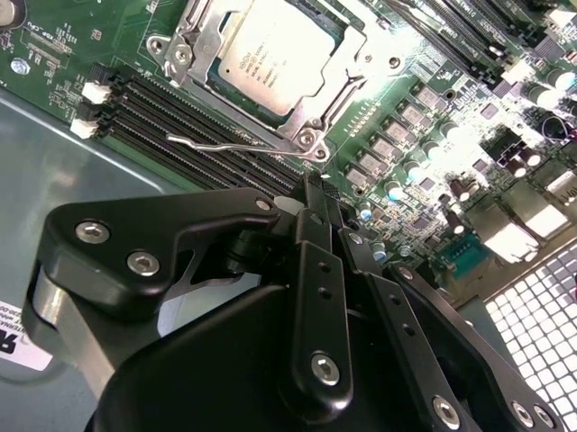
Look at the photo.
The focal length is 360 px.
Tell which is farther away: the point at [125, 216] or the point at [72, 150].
Farther: the point at [72, 150]

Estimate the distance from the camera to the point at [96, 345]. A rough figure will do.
It's about 6 cm away.

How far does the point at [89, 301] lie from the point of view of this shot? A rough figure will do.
It's about 7 cm away.

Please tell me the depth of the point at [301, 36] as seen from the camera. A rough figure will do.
I'd estimate 15 cm.

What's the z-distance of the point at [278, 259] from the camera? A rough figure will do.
Estimated at 11 cm.

